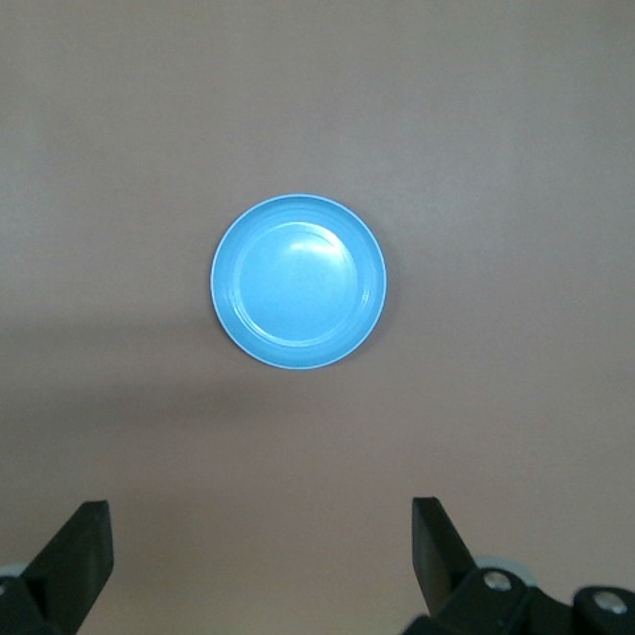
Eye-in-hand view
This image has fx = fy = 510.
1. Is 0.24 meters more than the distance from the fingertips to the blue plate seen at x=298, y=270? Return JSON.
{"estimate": false}
